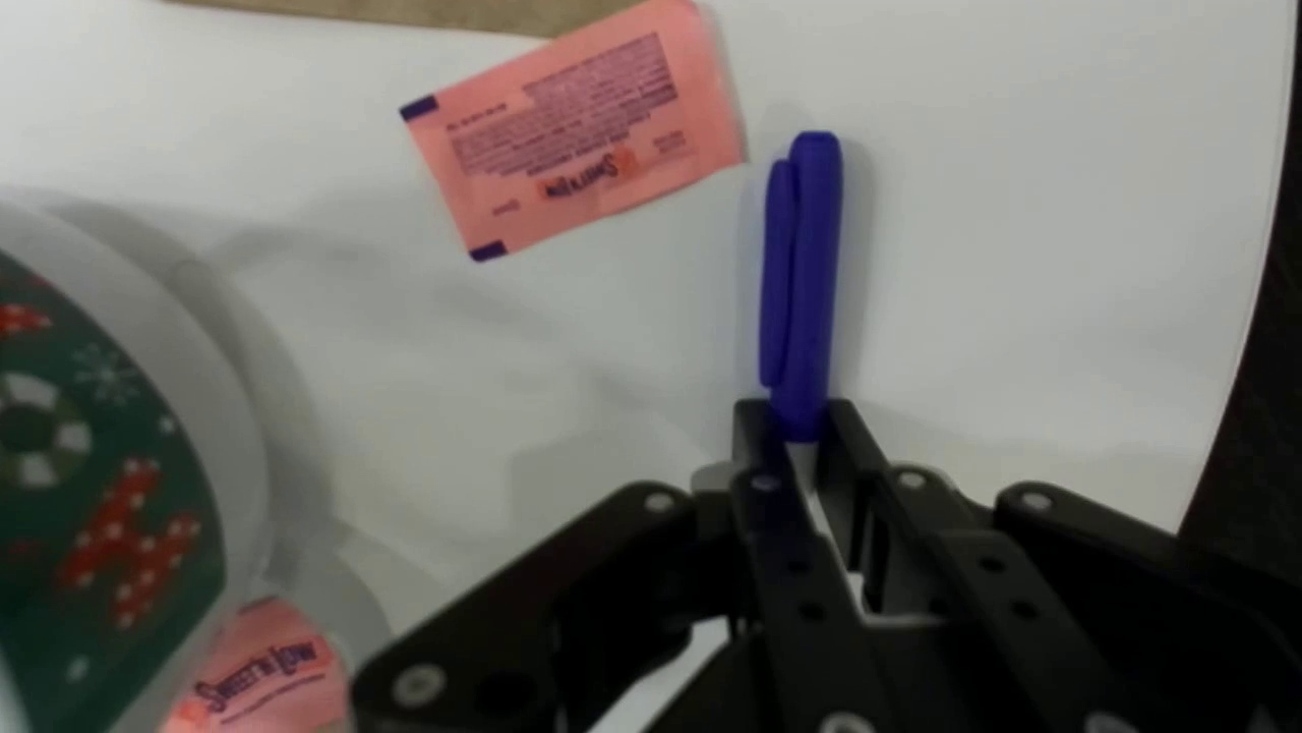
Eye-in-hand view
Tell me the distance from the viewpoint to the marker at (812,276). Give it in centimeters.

14.6 centimeters.

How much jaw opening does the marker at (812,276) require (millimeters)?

15 millimeters.

